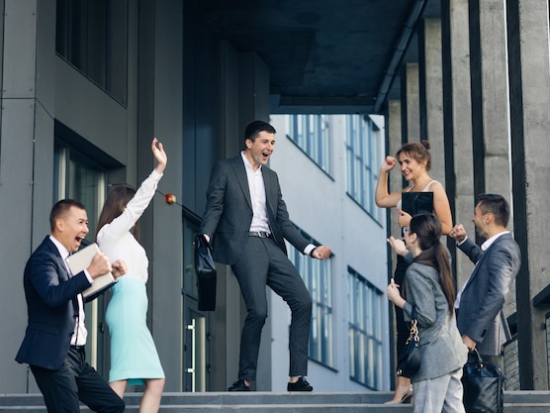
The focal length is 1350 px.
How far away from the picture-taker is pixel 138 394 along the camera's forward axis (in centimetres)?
1010

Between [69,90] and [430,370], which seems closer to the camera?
[430,370]

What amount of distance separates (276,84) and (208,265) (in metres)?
17.9

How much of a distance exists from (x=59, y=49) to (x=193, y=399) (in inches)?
332

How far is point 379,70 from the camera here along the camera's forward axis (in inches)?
1076

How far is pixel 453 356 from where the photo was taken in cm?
851

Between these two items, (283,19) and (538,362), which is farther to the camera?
(283,19)

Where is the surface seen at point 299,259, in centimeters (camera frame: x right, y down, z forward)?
(65, 143, 3622)

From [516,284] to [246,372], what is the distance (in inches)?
243

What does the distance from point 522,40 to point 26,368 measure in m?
6.71

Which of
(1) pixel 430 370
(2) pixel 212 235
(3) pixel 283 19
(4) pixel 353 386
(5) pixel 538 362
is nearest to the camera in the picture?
(1) pixel 430 370

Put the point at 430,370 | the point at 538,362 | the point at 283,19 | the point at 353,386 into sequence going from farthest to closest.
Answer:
the point at 353,386, the point at 283,19, the point at 538,362, the point at 430,370

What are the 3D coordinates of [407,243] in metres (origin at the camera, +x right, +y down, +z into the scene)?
(0.87, 0.24, 8.93)

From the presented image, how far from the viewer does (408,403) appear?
9.98 metres

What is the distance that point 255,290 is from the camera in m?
10.6

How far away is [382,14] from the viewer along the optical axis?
24.1m

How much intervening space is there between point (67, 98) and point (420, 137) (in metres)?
8.37

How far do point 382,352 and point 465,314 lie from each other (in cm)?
3681

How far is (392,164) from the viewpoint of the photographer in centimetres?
1093

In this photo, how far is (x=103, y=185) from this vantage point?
18.7 m

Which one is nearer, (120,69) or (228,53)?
(120,69)

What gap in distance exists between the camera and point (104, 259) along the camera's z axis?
26.3ft

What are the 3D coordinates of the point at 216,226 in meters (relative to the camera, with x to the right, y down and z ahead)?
(-0.47, 0.16, 10.85)
